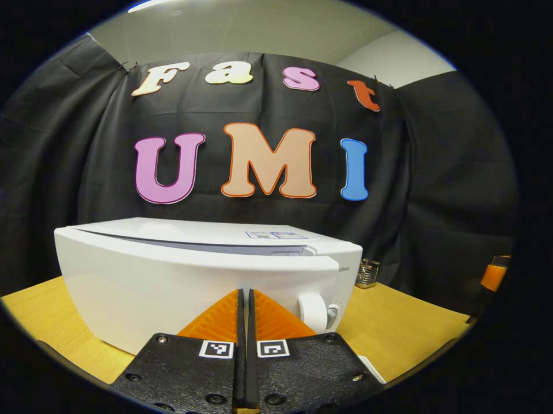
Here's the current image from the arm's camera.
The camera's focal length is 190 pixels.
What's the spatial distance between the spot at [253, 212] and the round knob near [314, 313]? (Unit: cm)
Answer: 51.6 cm
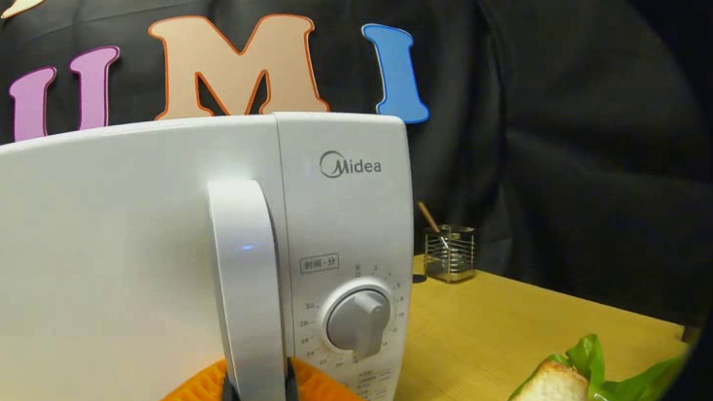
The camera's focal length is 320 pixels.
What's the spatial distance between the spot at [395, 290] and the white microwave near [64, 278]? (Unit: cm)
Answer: 16.4 cm
